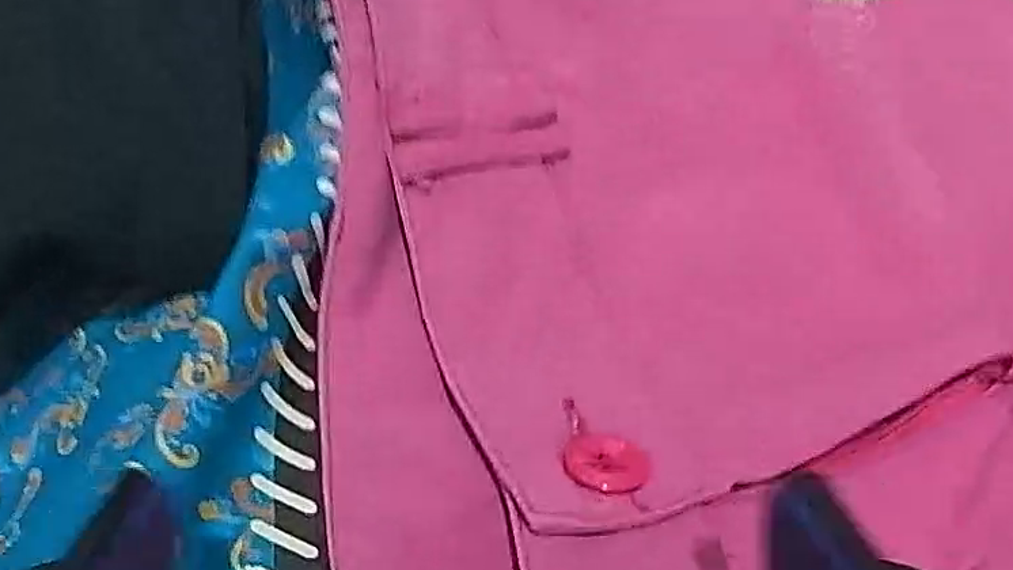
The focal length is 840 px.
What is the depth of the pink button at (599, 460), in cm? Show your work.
Physical size ≈ 1.7 cm
Opposite edges: (566, 443), (644, 484)
Size in pixels = √((644 - 566)² + (484 - 443)²) = 88 px
Distance from the camera = focal length × physical size / size in pixels = 840 × 1.7 / 88 = 16.2 cm
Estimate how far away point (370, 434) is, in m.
0.165
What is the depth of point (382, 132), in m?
0.199
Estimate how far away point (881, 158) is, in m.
0.231
